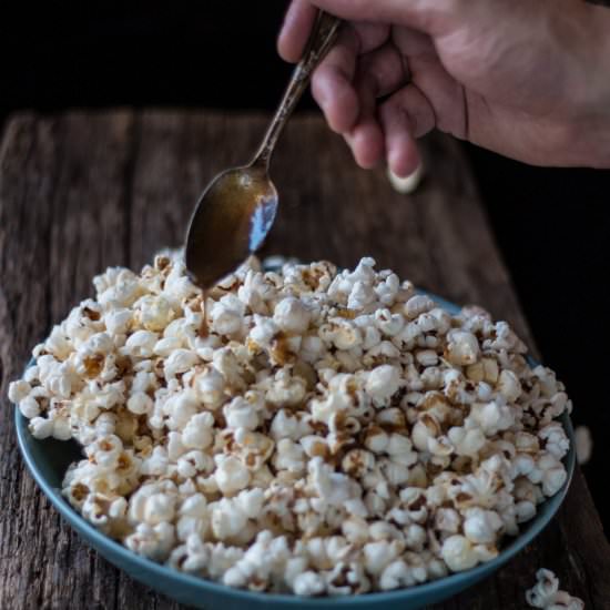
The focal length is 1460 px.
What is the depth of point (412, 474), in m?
0.546
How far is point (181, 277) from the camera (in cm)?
59.5
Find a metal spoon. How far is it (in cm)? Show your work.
Pixel: (250, 184)
Edges: (199, 284), (332, 16)
Apparent size = sqrt((332 - 199)^2 + (284 - 16)^2) = 299 px
True size: about 13.1 cm
Depth = focal length * true size / apparent size = 1460 * 13.1 / 299 = 64.0 cm
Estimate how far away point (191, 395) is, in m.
0.549
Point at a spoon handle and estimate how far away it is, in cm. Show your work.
Pixel: (298, 82)
Edges: (257, 164), (332, 16)
Apparent size = sqrt((332 - 257)^2 + (164 - 16)^2) = 166 px
True size: about 7.5 cm
Depth = focal length * true size / apparent size = 1460 * 7.5 / 166 = 66.0 cm
